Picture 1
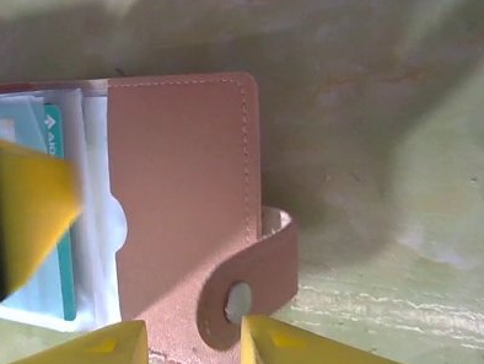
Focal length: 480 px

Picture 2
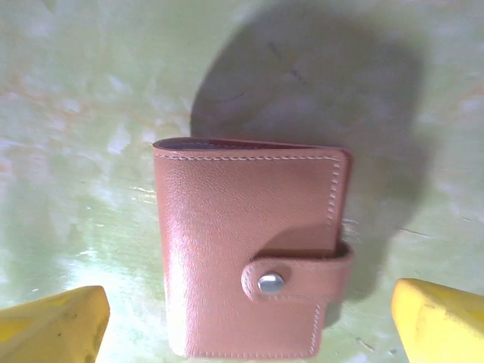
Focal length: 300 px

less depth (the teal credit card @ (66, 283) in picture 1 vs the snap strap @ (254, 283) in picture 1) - the snap strap
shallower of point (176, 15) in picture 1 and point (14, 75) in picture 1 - point (176, 15) in picture 1
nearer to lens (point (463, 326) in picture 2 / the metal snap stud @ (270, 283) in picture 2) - point (463, 326) in picture 2
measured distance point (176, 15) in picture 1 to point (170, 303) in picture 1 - 9.8cm
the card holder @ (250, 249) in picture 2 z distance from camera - 11.5cm
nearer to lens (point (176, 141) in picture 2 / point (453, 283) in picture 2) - point (176, 141) in picture 2
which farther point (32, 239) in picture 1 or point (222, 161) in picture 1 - point (222, 161) in picture 1
